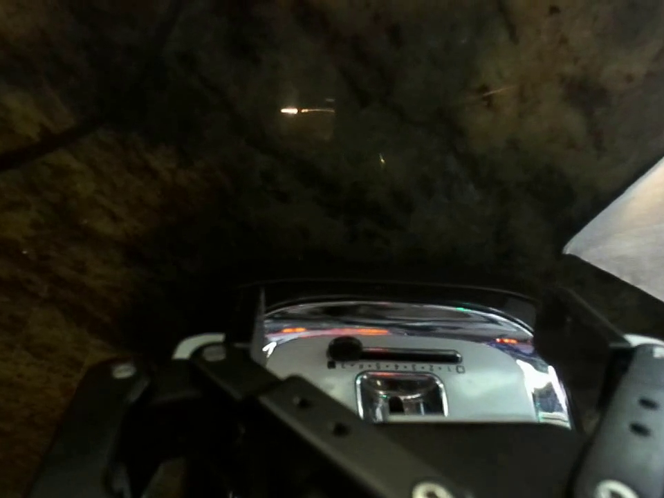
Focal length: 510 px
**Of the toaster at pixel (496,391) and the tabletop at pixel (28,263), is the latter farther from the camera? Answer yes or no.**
Yes

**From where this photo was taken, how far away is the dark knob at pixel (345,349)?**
205mm

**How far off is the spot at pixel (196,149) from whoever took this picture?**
200mm

